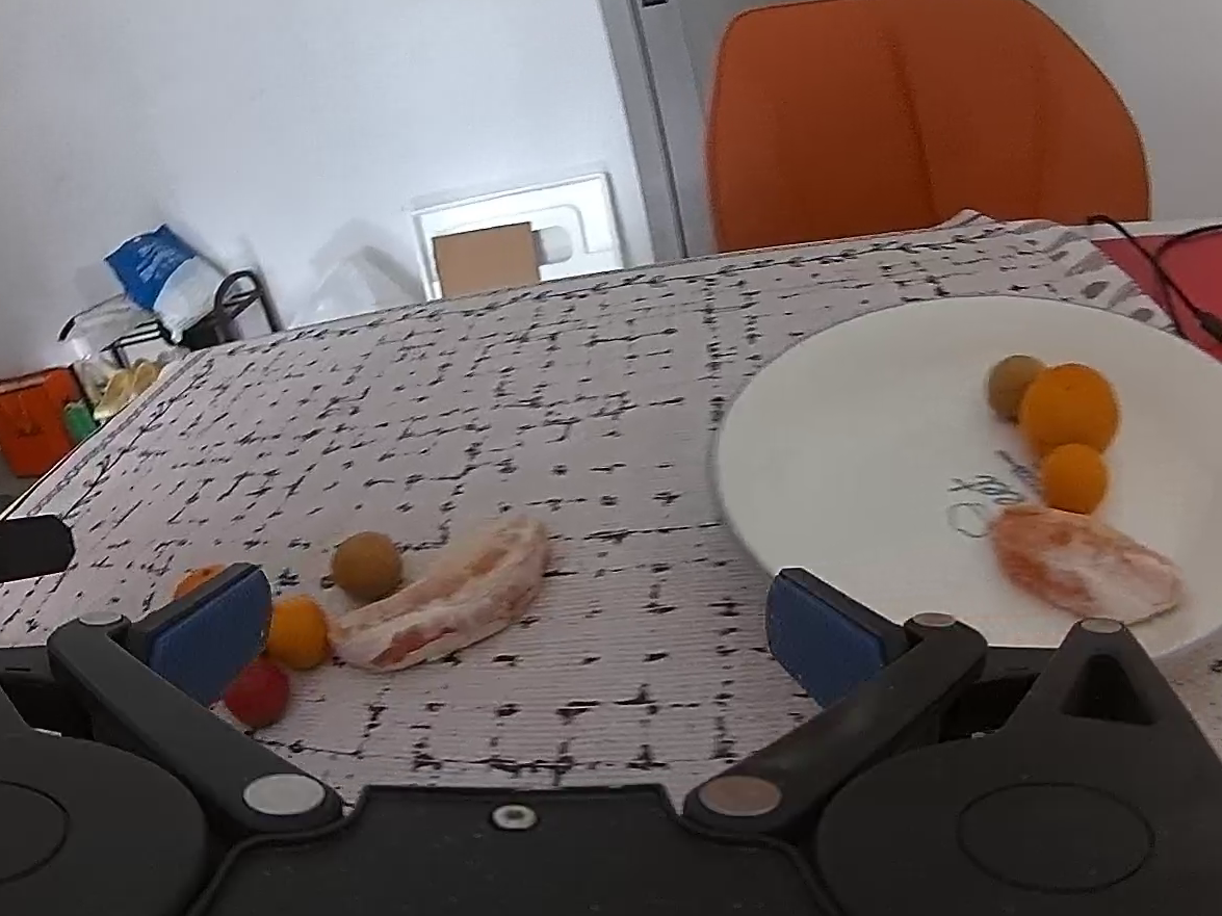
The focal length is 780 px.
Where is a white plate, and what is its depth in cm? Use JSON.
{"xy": [857, 428], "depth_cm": 27.5}
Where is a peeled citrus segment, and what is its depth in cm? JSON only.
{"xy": [451, 605], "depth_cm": 24.6}
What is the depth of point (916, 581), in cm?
21.3
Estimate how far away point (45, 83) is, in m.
1.798
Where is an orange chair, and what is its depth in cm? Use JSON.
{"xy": [925, 116], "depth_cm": 67.0}
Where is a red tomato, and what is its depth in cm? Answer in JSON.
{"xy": [259, 694], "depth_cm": 23.1}
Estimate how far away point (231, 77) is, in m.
1.730
